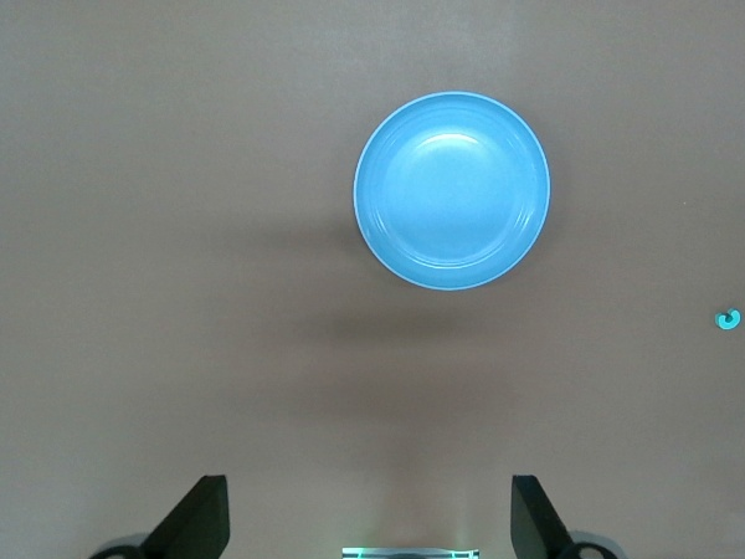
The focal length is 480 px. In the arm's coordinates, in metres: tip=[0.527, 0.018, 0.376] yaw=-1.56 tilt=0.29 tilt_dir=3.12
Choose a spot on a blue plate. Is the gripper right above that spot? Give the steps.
Blue plate: pixel (451, 185)
Spot straight below the gripper: (394, 230)
Error right in the picture ≈ 0.059 m
Error up in the picture ≈ 0.045 m
Picture right, in the arm's axes = (cos(yaw), sin(yaw)) = (cos(-1.56), sin(-1.56)) = (0.011, -1.000)
Picture up, in the arm's axes = (-sin(yaw), cos(yaw)) = (1.000, 0.011)
Move = error right × picture right + error up × picture up = 0.059 × (0.011, -1.000) + 0.045 × (1.000, 0.011) = (0.046, -0.059) m
New position = tip + move = (0.527, 0.018) + (0.046, -0.059) = (0.573, -0.041) m
Length of the move = √(0.046² + (-0.059)²) = 0.075 m
Lined up (within 0.02 m)? 0.075 ≥ 0.02, so no
